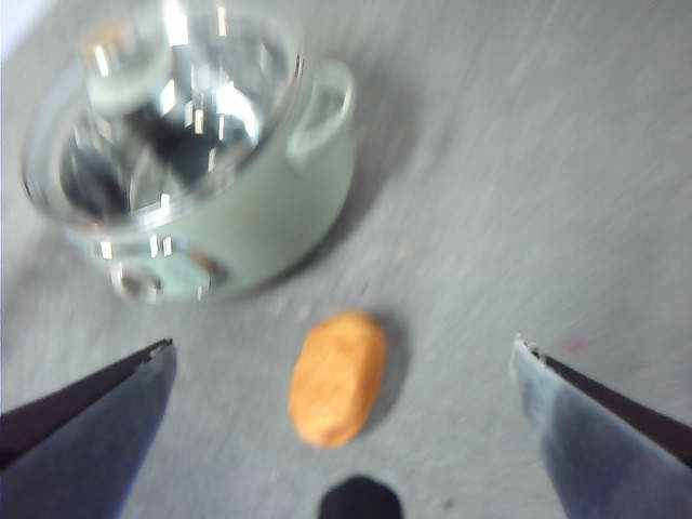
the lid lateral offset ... Left 18.5 cm.
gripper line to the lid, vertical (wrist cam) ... Up 0.3 cm.
